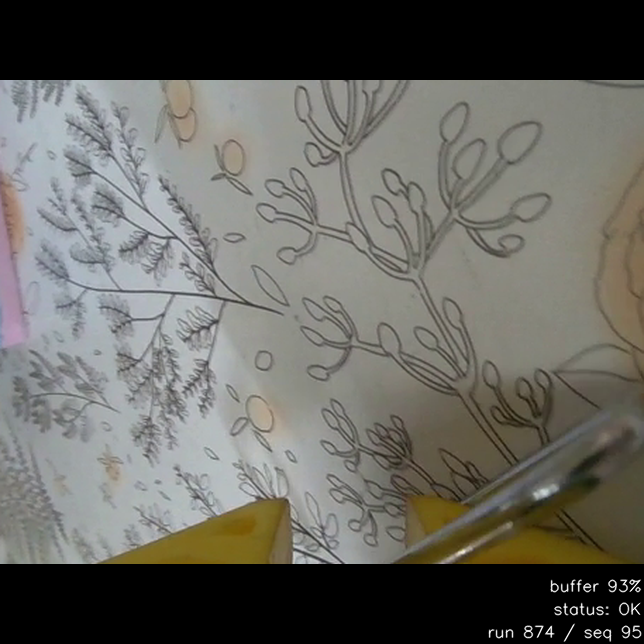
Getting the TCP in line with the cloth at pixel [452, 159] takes 0.6 inches to the right and 2.3 inches up.
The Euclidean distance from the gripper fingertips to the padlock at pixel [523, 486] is 1.3 inches.
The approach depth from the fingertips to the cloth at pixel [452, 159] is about 0.4 inches.
